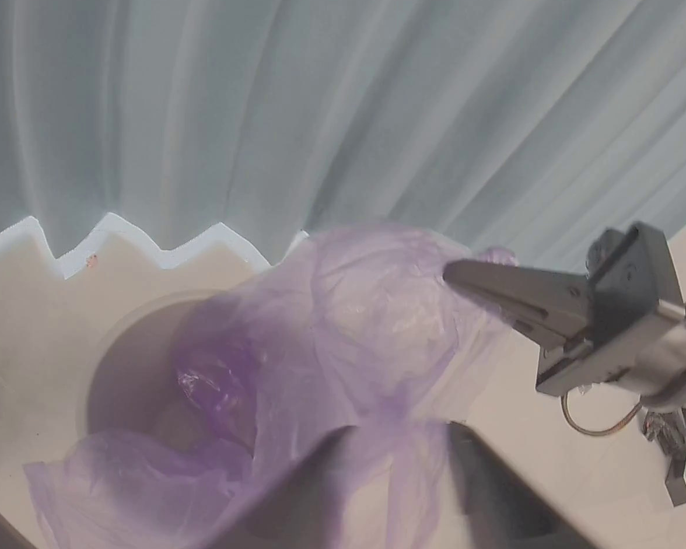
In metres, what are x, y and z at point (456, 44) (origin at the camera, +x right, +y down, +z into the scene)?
(0.156, -0.345, 0.358)

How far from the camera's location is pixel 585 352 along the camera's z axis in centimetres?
11.3

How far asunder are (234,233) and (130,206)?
21.6cm

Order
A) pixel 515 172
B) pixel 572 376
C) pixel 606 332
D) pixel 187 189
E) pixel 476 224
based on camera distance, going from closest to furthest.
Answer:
1. pixel 606 332
2. pixel 572 376
3. pixel 187 189
4. pixel 515 172
5. pixel 476 224

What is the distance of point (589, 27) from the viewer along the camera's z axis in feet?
1.050

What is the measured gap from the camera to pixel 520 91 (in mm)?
450

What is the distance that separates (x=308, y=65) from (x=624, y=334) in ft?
1.480

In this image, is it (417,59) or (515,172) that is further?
(515,172)

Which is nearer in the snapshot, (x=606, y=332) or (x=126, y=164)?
(x=606, y=332)

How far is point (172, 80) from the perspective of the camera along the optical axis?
0.321m

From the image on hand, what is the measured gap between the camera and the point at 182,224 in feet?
1.753

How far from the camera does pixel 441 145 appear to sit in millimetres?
579

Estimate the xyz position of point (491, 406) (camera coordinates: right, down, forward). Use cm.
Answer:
(34.3, 31.7, 62.3)

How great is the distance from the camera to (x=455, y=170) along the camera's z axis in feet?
1.965

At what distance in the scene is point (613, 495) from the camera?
21.96 inches

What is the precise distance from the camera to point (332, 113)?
15.45 inches

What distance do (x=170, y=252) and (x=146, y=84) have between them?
31.6cm

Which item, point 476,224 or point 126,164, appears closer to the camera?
point 126,164

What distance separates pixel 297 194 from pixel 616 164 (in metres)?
0.940

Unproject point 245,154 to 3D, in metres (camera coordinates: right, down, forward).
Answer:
(-0.177, -0.209, 0.510)

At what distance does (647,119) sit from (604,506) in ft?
3.726

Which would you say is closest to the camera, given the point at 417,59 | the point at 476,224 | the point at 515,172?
the point at 417,59

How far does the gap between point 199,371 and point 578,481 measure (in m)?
0.931
